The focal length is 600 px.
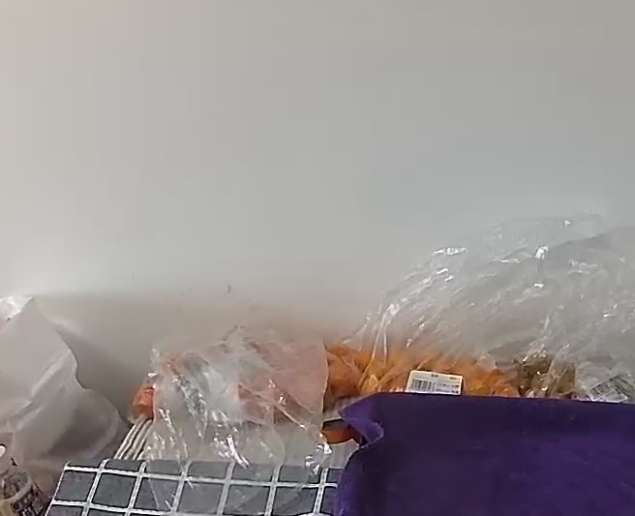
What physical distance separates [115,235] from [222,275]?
5.89 inches

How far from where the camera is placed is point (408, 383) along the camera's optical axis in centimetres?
59.8

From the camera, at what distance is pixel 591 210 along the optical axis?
62.5cm

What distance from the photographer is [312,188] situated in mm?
670

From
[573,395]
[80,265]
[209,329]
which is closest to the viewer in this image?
[573,395]

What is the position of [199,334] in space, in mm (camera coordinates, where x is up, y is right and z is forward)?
(-73, -121, 603)

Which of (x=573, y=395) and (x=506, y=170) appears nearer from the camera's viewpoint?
(x=573, y=395)

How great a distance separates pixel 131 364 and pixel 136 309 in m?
0.078

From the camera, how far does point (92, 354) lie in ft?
2.530

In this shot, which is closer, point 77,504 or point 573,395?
point 77,504

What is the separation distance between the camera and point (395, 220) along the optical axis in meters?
0.664

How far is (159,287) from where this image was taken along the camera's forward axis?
729mm

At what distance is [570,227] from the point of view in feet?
2.063

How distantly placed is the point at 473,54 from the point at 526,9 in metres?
0.078

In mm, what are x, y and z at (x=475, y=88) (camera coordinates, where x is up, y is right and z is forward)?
(189, 158, 613)

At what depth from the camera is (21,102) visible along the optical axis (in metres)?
0.693

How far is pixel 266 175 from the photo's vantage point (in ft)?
2.211

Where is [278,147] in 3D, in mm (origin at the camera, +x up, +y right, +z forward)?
(125, -46, 663)

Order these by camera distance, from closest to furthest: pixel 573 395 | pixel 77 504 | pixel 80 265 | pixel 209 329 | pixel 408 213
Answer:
pixel 77 504
pixel 573 395
pixel 209 329
pixel 408 213
pixel 80 265

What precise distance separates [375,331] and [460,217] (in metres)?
0.158

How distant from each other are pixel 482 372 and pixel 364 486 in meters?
0.215

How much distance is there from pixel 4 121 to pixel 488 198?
0.617 m
